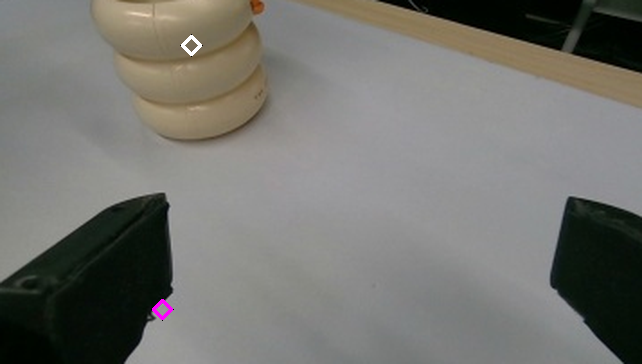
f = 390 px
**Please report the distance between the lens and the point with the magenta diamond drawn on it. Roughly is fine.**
I'd say 20 cm.

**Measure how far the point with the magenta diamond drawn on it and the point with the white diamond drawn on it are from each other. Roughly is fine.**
They're about 15 cm apart.

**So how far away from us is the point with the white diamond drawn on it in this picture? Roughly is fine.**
I'd estimate 23 cm.

